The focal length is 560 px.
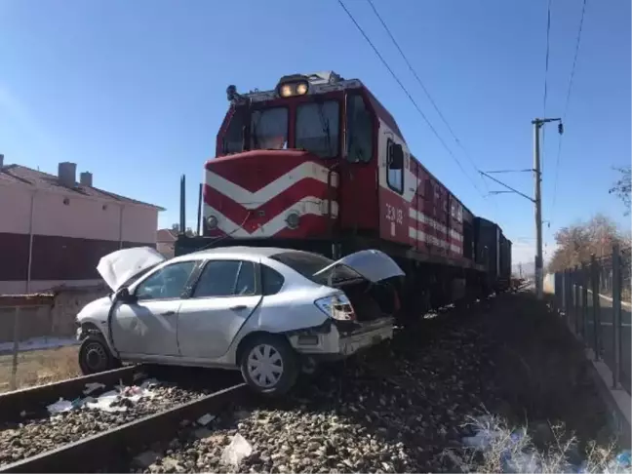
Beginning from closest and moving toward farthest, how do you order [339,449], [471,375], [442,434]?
1. [339,449]
2. [442,434]
3. [471,375]

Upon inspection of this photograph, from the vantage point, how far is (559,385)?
791cm

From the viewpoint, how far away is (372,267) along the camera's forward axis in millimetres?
6168

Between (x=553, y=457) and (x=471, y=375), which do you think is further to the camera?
(x=471, y=375)

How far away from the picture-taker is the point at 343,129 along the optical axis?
870cm

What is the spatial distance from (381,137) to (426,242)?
4.58 meters

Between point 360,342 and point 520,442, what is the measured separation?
74.2 inches

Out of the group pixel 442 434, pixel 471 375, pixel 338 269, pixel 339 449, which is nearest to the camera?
pixel 339 449

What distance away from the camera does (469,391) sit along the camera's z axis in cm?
733

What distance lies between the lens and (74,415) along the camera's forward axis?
17.7 feet

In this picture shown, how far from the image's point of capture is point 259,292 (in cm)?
609

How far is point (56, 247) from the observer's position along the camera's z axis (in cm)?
2661

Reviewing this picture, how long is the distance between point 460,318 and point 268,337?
10.4 m

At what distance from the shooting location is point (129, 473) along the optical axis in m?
4.11

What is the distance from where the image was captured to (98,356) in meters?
7.21

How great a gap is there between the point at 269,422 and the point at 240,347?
3.64 ft

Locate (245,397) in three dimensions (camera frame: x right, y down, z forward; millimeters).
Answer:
(-726, 1648, 5770)

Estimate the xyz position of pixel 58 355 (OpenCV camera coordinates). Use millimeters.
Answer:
(-5548, 2548, 12078)

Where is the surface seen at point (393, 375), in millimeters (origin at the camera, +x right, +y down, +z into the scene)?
(956, 1713, 6922)

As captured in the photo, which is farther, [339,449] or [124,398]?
[124,398]

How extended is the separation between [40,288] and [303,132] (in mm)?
20593

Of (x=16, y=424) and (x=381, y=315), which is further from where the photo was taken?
(x=381, y=315)

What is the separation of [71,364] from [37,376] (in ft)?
2.09
